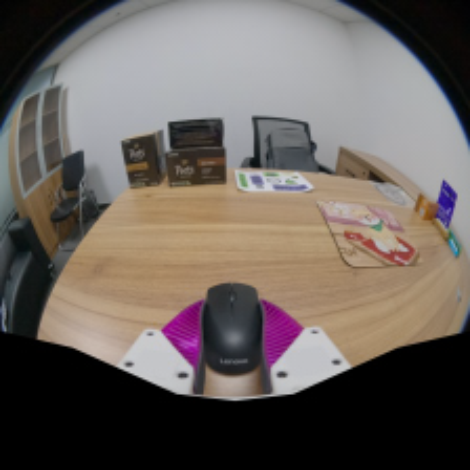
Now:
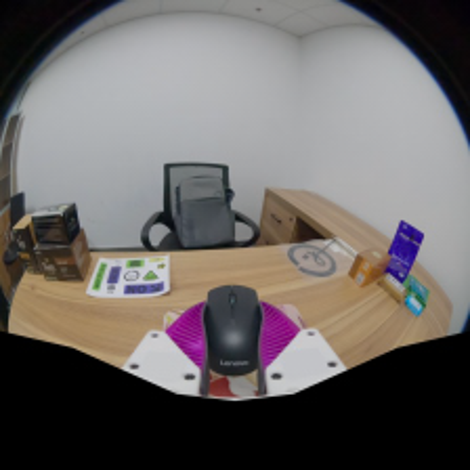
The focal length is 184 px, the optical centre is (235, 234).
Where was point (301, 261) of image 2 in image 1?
[384, 192]
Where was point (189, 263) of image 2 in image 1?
[314, 178]
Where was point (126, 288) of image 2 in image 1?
[274, 187]
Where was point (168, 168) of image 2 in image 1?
[256, 120]
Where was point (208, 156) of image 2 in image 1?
[285, 115]
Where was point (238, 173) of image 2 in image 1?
[312, 132]
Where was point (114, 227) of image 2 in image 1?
hidden
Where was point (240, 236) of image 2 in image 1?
hidden
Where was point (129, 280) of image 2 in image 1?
[273, 182]
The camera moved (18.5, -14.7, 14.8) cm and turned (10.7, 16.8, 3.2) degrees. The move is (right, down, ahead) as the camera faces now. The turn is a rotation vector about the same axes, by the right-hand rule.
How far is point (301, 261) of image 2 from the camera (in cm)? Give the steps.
Same point in image 1: (384, 192)
Lens distortion: too large to triangulate
Depth by eye ~ 49.6 cm
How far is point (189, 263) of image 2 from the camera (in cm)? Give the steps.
Same point in image 1: (314, 178)
Lens distortion: too large to triangulate
Depth by eye ~ 43.3 cm
